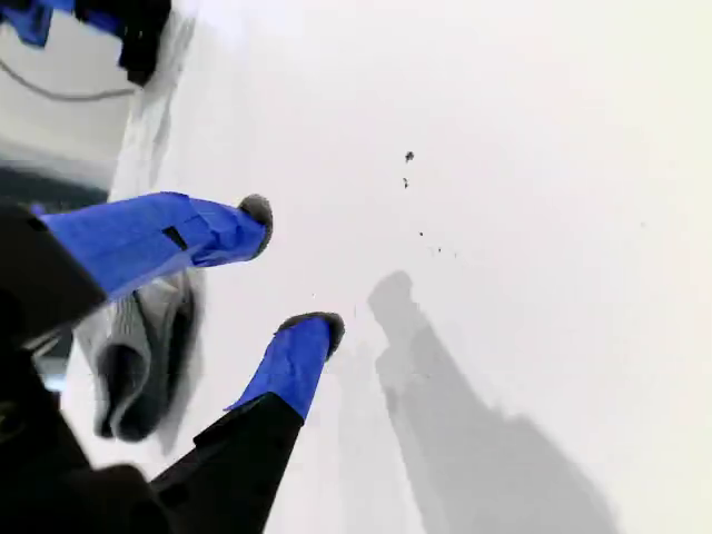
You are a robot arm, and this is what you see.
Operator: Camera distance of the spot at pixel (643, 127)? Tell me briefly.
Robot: The depth is 99 millimeters.
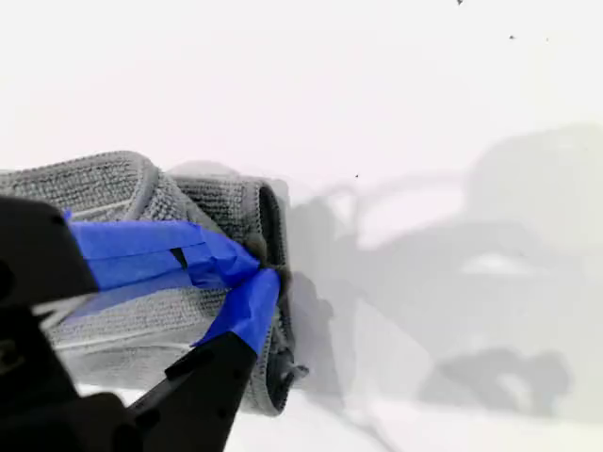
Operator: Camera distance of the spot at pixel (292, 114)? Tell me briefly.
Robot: The depth is 156 millimeters.
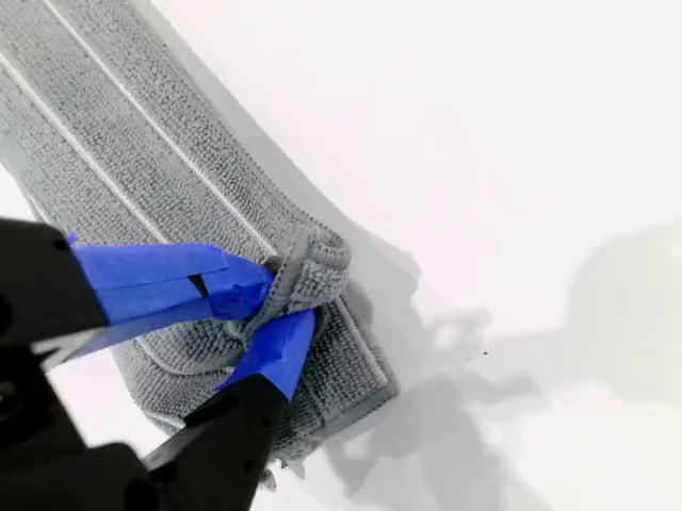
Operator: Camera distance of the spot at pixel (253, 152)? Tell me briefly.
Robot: The depth is 165 millimeters.
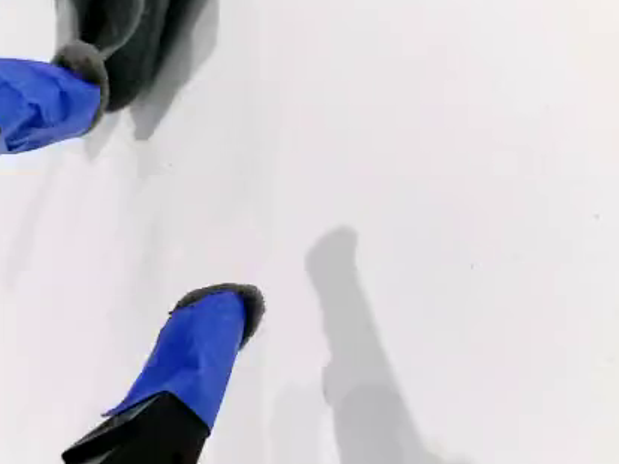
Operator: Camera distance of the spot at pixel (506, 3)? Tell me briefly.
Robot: The depth is 134 millimeters.
